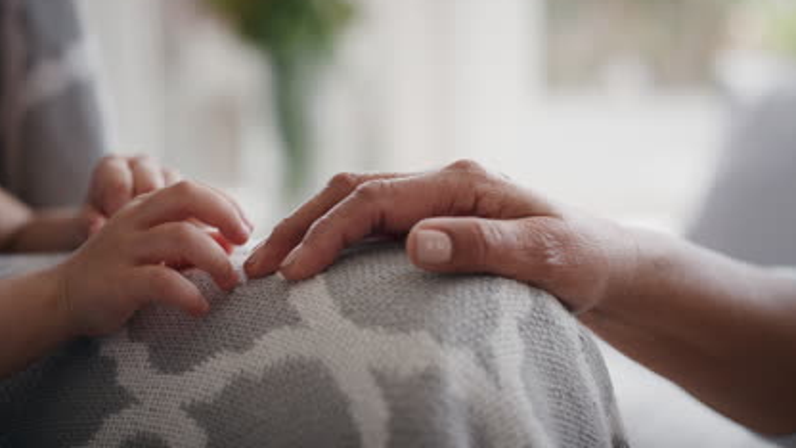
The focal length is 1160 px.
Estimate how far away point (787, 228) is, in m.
0.872
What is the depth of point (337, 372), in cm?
47.3
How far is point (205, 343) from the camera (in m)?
0.508
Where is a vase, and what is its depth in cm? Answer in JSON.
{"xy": [295, 119], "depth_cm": 173.9}
